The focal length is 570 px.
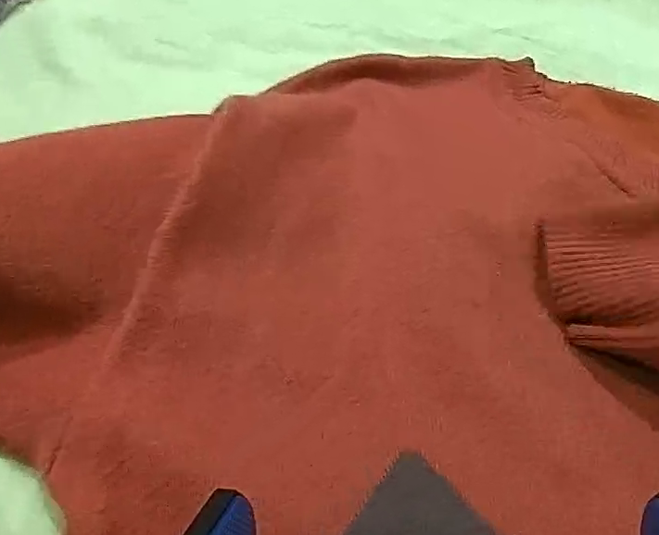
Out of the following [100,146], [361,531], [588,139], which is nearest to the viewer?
[361,531]

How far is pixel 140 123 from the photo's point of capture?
0.198 metres

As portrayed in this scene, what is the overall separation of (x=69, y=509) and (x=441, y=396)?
118 mm

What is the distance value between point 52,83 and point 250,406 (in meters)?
0.241

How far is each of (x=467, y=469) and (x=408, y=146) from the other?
15.1 centimetres

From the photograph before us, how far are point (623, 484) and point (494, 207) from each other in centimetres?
12.5

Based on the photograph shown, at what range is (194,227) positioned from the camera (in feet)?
0.604

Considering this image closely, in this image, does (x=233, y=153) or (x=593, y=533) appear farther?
(x=233, y=153)

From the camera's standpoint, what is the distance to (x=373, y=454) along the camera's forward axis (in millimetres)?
154

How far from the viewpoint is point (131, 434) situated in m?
0.153

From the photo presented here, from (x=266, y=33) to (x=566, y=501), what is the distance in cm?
29.0

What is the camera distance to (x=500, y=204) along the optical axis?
0.233 m

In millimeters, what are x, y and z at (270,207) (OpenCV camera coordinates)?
(-22, -22, 209)

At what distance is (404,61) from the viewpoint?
0.295m

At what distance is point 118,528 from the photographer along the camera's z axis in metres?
0.141

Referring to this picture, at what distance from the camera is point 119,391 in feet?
0.521

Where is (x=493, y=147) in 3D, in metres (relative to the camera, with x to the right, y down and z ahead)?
(0.076, -0.058, 0.258)

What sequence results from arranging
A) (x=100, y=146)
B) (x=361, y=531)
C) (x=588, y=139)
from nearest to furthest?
1. (x=361, y=531)
2. (x=100, y=146)
3. (x=588, y=139)

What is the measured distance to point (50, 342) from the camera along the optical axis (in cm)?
17.0

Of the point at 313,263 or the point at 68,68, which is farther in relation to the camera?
the point at 68,68

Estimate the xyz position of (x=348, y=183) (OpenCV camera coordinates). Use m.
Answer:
(0.007, -0.034, 0.232)

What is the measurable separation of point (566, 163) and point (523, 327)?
4.42 inches

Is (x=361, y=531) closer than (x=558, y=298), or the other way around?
(x=361, y=531)
